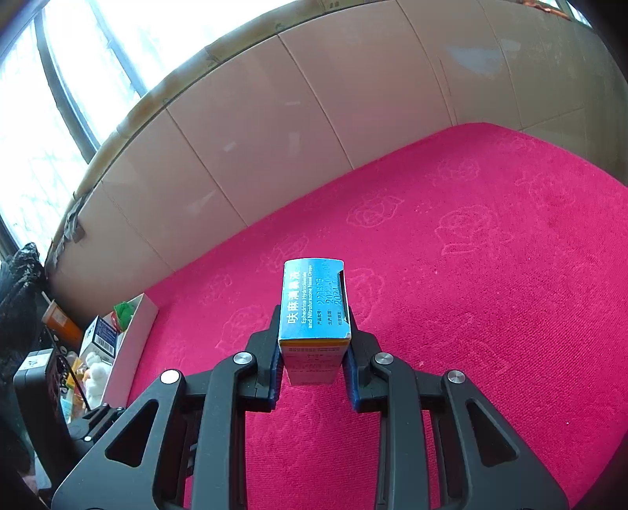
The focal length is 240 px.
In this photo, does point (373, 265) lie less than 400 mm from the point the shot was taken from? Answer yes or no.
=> Yes
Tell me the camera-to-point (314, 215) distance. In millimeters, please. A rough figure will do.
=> 345 mm.
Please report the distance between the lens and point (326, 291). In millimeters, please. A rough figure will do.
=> Its depth is about 91 mm.
